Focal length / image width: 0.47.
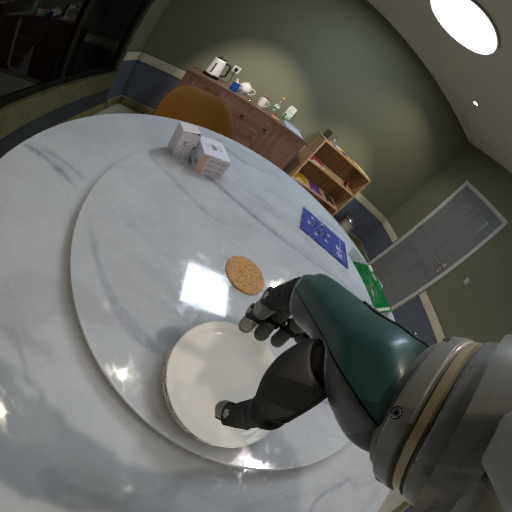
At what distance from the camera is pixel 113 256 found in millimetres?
355

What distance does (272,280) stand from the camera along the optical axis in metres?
0.573

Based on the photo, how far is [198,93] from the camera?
1.022m

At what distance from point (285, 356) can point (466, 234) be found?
3.224 meters

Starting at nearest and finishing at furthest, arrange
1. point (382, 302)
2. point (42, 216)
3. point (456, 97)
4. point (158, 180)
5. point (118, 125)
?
1. point (42, 216)
2. point (158, 180)
3. point (118, 125)
4. point (382, 302)
5. point (456, 97)

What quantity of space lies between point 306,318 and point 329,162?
118.33 inches

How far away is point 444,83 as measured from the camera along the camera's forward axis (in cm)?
163.6

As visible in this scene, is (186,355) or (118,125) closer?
(186,355)

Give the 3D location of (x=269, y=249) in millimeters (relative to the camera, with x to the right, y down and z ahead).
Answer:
(37, -18, 645)

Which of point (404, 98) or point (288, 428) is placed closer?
point (288, 428)

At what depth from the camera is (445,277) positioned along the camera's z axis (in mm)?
2180

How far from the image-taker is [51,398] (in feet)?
0.628

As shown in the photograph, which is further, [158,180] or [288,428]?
[158,180]

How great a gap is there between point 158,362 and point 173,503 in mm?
225

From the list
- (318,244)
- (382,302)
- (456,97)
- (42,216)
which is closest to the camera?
(42,216)

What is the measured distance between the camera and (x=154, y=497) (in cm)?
18.3

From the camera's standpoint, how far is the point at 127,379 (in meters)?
0.260

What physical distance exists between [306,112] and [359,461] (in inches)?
113.46

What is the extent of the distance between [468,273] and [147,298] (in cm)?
300.4

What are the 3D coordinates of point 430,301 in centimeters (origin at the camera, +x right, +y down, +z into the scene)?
(205.3, 53.5, 225.1)

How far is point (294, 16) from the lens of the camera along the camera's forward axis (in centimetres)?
150.9

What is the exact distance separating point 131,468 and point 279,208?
82.7 centimetres

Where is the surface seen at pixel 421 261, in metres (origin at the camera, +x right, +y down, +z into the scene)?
(2.132, 0.071, 2.563)
